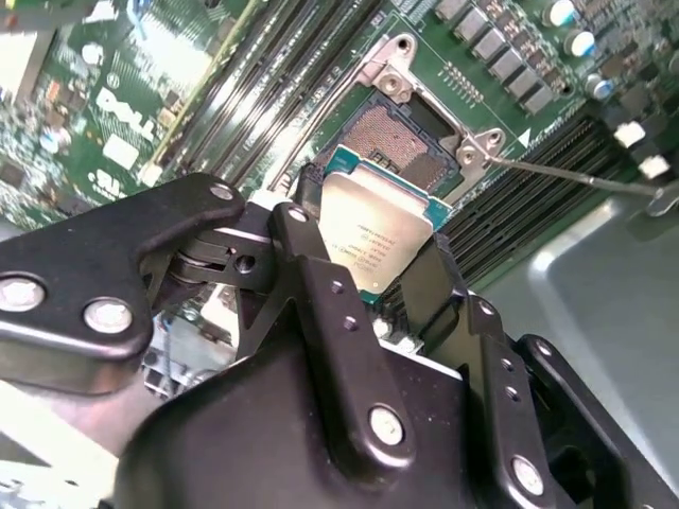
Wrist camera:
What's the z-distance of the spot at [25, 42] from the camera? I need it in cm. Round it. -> 16 centimetres or so.
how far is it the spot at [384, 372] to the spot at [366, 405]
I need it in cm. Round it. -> Best guess: 1 centimetre.
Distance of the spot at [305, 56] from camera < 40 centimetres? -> Yes.
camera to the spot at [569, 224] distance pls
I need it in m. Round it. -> 0.21 metres.
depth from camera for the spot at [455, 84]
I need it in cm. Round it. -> Close to 17 centimetres.
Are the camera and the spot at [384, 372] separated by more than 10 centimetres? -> No.
